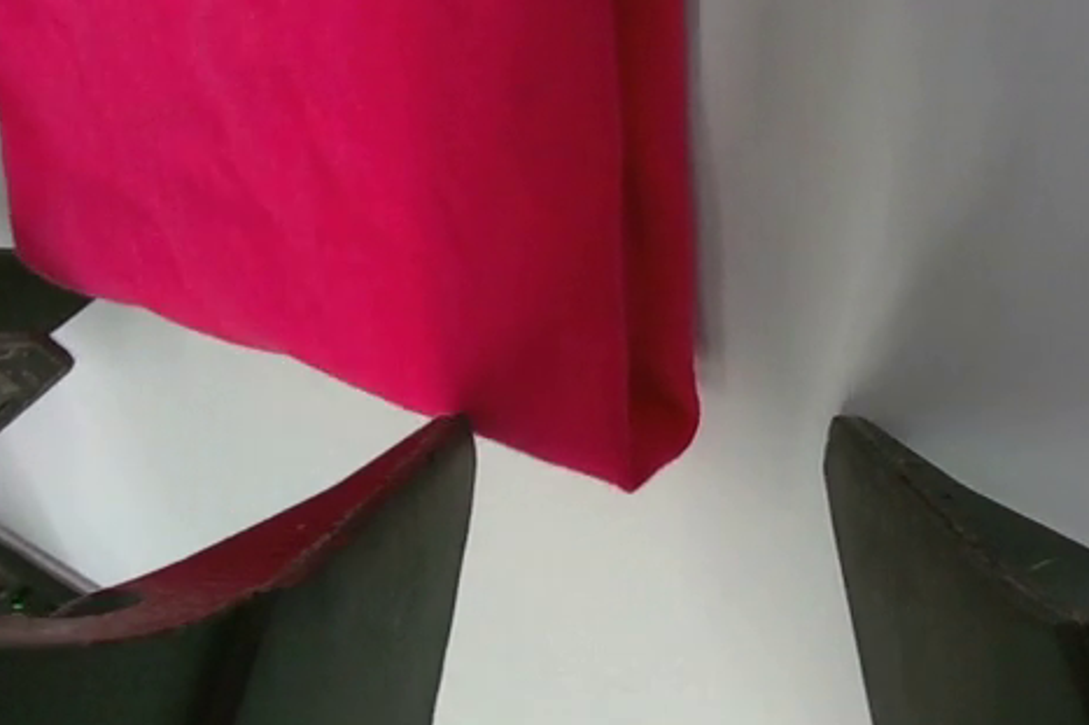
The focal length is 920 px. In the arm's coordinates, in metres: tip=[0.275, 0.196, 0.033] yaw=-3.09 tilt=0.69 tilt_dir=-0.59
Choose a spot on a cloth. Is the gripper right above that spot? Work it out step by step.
Cloth: pixel (332, 36)
Where the gripper would land: (649, 436)
Offset right in the image ≈ -0.049 m
Offset up in the image ≈ 0.061 m
Image right, in the arm's axes = (cos(yaw), sin(yaw)) = (cos(-3.09), sin(-3.09)) = (-0.999, -0.052)
Image up, in the arm's axes = (-sin(yaw), cos(yaw)) = (0.052, -0.999)
Move = offset right × image right + offset up × image up = -0.049 × (-0.999, -0.052) + 0.061 × (0.052, -0.999) = (0.052, -0.058) m
Target = tip + move = (0.275, 0.196) + (0.052, -0.058) = (0.327, 0.138) m
Length of the move = √(0.052² + (-0.058)²) = 0.078 m
Lined up (within 0.02 m)? 0.078 ≥ 0.02, so no
